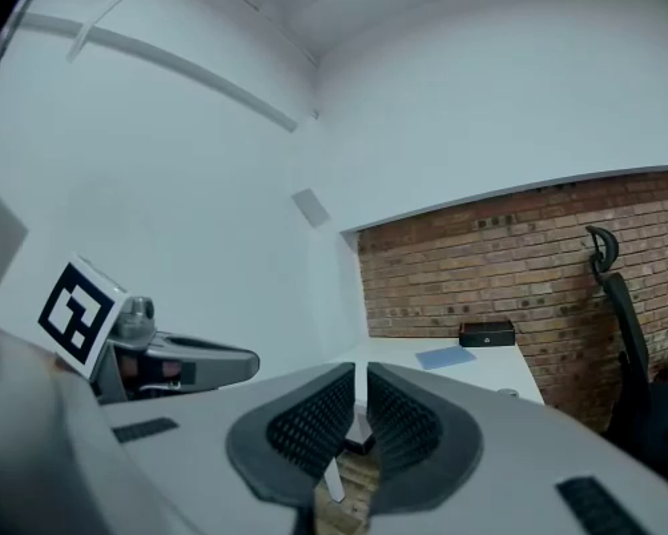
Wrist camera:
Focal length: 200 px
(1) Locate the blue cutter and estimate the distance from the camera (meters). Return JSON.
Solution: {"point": null, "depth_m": null}
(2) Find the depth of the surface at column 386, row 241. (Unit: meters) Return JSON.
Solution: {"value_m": 1.146}
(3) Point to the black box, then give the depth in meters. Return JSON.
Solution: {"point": [486, 334], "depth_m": 0.683}
